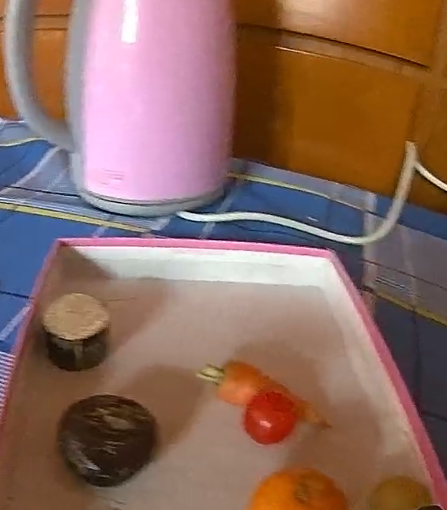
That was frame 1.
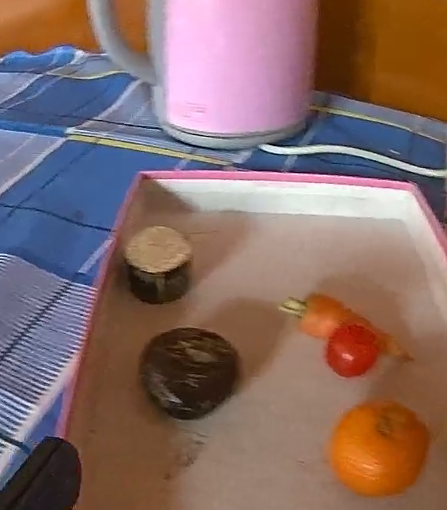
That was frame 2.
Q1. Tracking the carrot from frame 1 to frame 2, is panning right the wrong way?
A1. no

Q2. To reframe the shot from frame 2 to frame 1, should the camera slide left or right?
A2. right

